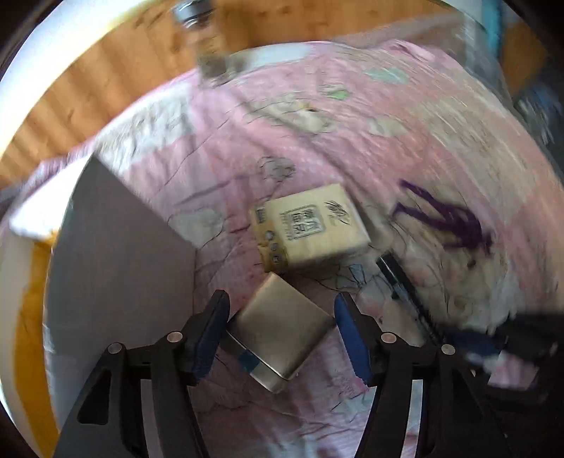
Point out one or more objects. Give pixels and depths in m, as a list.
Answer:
- small carton (282,328): 0.104 m
- white box (116,254): 0.082 m

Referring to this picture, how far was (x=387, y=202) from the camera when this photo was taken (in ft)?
0.57

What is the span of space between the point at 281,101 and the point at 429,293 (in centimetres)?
28.0

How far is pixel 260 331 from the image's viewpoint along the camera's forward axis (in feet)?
0.34

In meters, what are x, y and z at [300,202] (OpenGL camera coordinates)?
(0.013, 0.027, -0.156)

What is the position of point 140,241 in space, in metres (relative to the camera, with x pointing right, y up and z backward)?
(-0.078, -0.001, -0.102)

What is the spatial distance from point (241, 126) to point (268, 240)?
171mm

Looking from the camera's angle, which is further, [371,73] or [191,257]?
[371,73]

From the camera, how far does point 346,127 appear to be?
21.7 centimetres

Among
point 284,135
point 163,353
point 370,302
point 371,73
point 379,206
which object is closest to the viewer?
point 163,353

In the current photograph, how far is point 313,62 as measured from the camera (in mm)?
307

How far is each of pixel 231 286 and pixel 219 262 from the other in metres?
0.02

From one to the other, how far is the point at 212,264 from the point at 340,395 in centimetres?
14.1

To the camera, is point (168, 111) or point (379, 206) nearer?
point (379, 206)

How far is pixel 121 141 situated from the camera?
28.7 cm

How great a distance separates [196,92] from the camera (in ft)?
1.01

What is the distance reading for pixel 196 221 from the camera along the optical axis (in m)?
0.19

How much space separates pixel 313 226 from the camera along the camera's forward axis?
14.6 cm
